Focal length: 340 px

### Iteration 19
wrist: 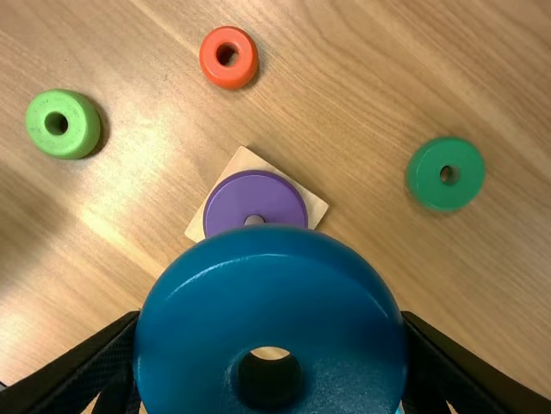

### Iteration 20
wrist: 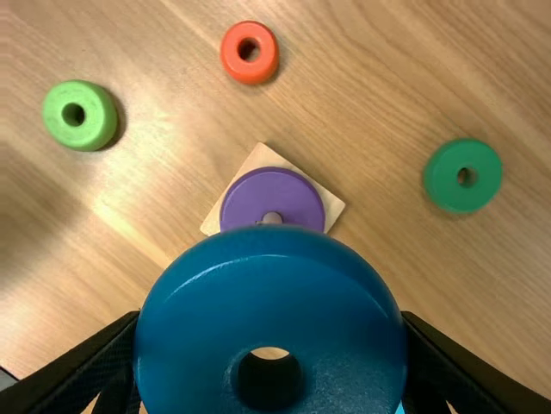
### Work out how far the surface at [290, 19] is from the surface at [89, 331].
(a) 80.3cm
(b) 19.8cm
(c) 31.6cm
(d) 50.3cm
c

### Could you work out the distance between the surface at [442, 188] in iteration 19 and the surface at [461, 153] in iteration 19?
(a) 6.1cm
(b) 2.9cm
b

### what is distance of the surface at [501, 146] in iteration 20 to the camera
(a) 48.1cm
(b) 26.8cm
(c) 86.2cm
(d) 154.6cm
b

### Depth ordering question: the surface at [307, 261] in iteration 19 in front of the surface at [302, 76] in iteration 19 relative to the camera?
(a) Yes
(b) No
a

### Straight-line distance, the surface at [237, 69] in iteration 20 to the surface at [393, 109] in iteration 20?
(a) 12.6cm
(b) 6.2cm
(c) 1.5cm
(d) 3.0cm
a

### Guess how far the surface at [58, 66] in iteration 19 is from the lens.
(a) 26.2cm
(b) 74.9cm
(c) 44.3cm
a

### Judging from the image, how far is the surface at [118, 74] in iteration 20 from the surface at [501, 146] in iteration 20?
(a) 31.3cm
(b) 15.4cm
a

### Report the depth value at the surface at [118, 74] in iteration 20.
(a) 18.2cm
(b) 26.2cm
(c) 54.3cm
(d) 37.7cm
b

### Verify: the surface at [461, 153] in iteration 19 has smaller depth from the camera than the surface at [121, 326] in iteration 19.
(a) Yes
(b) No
b

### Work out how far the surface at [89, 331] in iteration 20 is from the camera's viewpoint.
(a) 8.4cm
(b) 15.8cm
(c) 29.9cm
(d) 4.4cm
c

